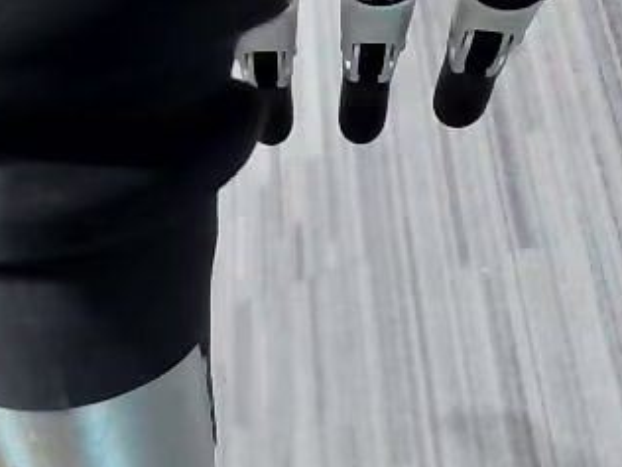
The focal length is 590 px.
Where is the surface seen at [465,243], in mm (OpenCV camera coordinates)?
(177, 11, 703)

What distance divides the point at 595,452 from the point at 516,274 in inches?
7.46

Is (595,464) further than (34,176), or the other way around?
(595,464)

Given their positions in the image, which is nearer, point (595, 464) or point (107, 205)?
point (107, 205)

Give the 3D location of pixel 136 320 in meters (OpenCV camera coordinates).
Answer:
(-0.016, 0.008, 0.054)

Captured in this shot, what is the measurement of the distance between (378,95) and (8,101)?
13.6 centimetres

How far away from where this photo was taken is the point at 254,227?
93.6cm

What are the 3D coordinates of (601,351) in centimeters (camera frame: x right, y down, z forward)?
(27.4, 11.2, 57.9)

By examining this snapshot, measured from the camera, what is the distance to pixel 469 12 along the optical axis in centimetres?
11.5

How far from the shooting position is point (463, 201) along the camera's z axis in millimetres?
724

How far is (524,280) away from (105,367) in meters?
0.642

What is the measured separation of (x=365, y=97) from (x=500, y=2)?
6.4cm

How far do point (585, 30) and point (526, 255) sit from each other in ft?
0.870

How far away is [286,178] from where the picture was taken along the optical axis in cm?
92.9

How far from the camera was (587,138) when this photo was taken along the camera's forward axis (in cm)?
65.9

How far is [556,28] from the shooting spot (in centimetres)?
72.7

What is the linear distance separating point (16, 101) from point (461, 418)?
2.150ft

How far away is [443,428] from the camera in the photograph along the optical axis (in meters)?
0.644

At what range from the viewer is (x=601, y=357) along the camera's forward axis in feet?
1.895

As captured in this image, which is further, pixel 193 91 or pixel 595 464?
pixel 595 464

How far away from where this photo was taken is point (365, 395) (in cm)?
71.8
